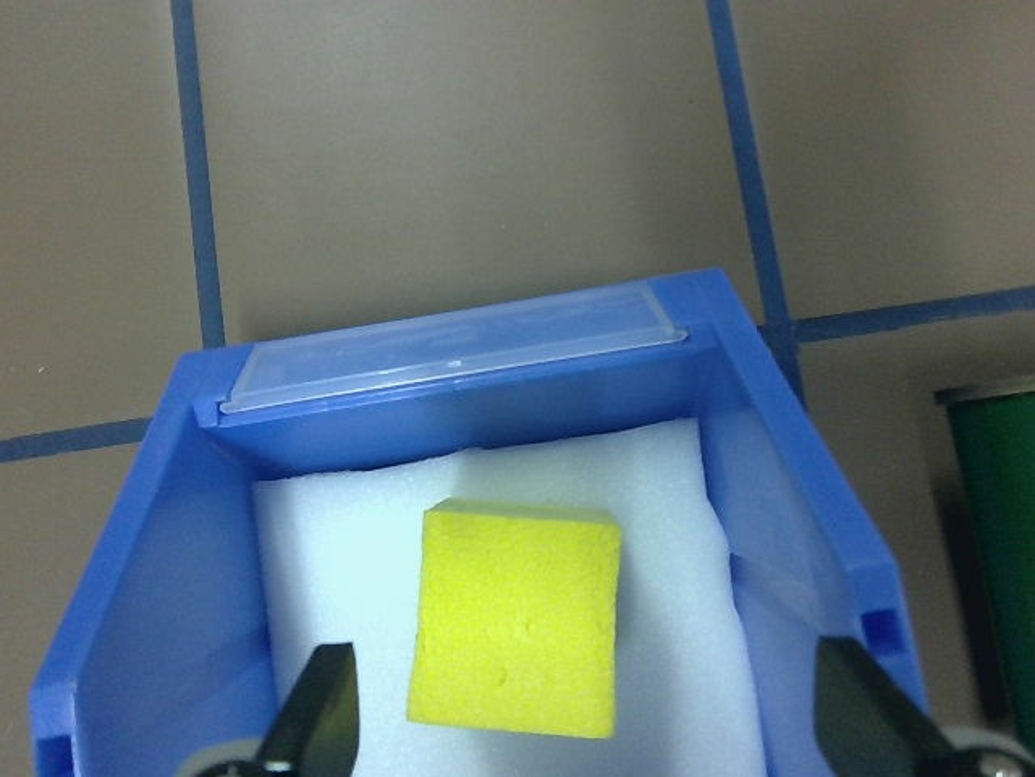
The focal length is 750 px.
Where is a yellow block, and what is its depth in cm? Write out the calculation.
Position in the image: (518, 615)
Edge pixels: (417, 610), (615, 627)
Size in pixels = √((615 - 417)² + (627 - 610)²) = 199 px
Real size ≈ 5.7 cm
Depth = focal length · real size / size in pixels = 750 · 5.7 / 199 = 21.5 cm
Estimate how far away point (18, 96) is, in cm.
34.2
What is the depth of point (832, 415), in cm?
30.8
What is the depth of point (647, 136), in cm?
32.5
